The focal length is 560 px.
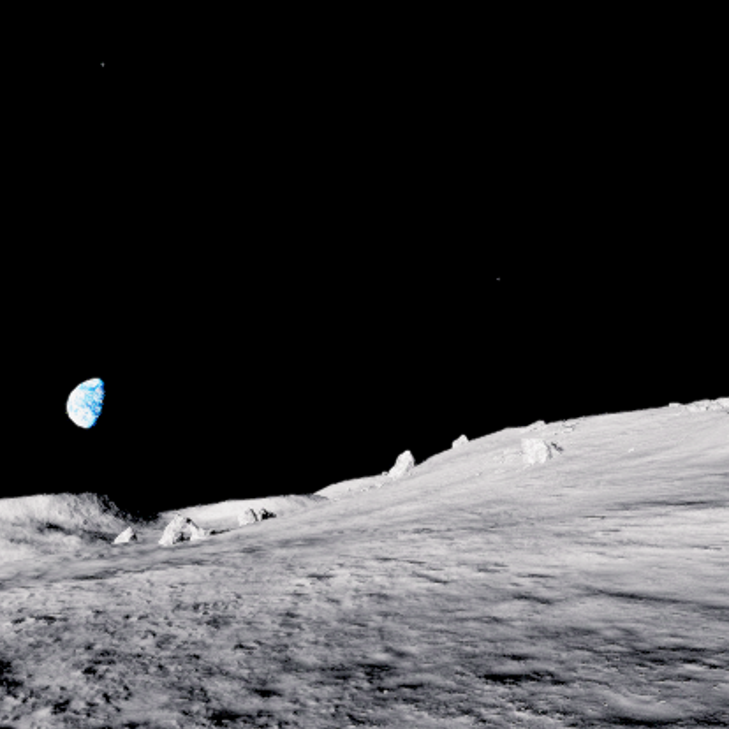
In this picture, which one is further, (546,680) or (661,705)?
(546,680)

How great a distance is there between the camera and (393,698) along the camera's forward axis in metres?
7.84

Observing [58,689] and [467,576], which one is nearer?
[58,689]

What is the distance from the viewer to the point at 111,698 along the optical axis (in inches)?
363

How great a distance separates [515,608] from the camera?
12.6 meters

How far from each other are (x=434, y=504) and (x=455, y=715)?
37371 millimetres

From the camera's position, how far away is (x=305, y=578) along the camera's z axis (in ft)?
67.9

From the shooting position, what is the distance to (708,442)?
38113mm

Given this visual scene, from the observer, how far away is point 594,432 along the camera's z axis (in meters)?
55.4

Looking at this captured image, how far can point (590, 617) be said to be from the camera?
36.5ft

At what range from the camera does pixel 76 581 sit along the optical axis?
104 ft

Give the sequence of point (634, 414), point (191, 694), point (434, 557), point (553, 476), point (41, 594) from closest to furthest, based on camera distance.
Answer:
point (191, 694), point (434, 557), point (41, 594), point (553, 476), point (634, 414)

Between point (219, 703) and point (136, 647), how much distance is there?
6.15 metres

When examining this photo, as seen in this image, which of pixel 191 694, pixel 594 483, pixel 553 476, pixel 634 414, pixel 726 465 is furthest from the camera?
pixel 634 414

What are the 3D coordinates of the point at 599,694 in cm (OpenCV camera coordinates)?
(303, 433, 722)

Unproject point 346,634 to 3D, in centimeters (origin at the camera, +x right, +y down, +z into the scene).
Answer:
(-43, 602, 1201)

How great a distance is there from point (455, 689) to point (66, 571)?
4697 cm

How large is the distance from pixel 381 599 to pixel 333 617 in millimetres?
1858

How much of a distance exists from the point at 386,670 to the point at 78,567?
4808 centimetres

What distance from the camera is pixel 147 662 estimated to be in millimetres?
11496

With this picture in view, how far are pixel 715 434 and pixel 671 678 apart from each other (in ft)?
123

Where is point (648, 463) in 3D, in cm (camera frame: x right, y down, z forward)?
(1831, 675, 3726)

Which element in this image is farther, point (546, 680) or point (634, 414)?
point (634, 414)
